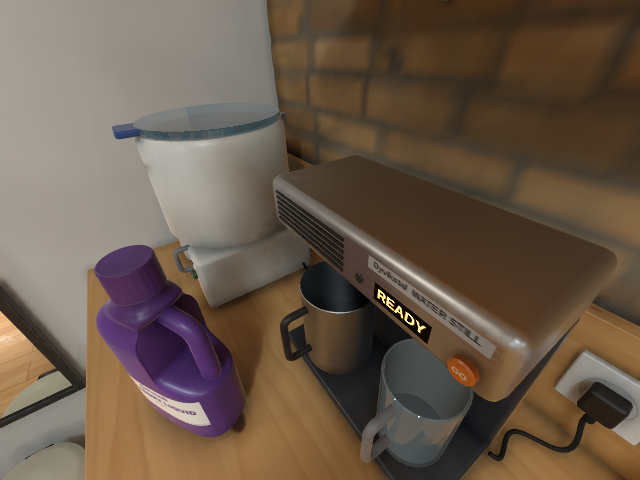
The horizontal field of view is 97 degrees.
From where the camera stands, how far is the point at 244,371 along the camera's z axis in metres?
0.501

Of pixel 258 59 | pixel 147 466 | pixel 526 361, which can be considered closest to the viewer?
pixel 526 361

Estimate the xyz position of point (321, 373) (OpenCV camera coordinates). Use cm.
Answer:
(0.2, 22.0, 47.1)

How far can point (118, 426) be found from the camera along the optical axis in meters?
0.434

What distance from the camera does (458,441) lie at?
15.14 inches

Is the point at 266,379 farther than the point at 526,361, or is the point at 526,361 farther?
the point at 266,379

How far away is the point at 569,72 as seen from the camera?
0.300m

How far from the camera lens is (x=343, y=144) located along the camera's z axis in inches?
26.00

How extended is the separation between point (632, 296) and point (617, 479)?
244mm

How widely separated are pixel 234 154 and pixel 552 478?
64.6cm

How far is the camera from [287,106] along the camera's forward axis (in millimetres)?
809

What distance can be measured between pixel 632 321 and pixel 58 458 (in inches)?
52.96

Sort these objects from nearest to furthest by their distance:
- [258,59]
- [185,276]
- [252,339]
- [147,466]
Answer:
[147,466], [252,339], [185,276], [258,59]

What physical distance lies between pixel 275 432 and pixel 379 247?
35.1 centimetres

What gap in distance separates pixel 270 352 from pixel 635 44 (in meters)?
0.605

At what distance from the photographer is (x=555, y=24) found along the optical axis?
0.298 meters

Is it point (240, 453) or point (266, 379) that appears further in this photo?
point (266, 379)

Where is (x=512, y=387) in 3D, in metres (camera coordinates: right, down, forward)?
(0.122, 0.094, 0.181)

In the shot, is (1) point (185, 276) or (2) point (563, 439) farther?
(1) point (185, 276)

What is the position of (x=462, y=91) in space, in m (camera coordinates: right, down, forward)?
(0.199, -0.208, 0.400)

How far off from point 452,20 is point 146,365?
22.79 inches

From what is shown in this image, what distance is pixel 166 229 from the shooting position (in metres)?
0.834

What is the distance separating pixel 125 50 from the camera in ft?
2.016
